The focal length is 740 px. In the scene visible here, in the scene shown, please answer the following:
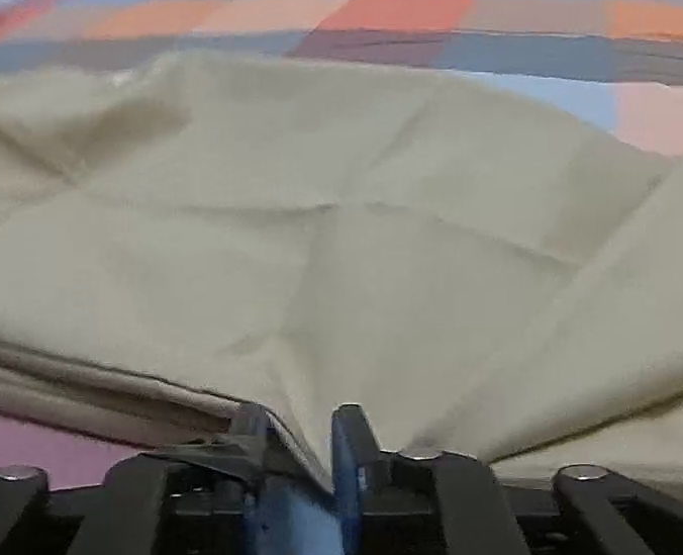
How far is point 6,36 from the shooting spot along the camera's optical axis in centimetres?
60.3

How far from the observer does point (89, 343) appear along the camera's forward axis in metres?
0.181

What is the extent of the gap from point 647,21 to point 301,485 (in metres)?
0.455

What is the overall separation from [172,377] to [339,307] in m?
0.049

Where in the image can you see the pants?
[299, 203]

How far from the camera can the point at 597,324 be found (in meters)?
0.179

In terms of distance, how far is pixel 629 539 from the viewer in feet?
0.236

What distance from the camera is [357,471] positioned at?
0.098m

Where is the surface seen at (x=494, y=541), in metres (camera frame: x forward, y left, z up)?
(0.073, -0.016, -0.028)

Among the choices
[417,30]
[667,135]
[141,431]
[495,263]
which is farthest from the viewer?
[417,30]

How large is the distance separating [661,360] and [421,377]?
0.191 feet

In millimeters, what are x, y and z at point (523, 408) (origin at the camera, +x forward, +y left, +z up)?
(160, -41, -29)

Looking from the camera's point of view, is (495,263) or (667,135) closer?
(495,263)

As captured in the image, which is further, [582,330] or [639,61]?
[639,61]

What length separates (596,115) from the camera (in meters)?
0.346

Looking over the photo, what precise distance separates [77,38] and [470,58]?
0.328 meters

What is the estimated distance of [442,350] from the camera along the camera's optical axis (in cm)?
18.6

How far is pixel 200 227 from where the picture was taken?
0.774ft
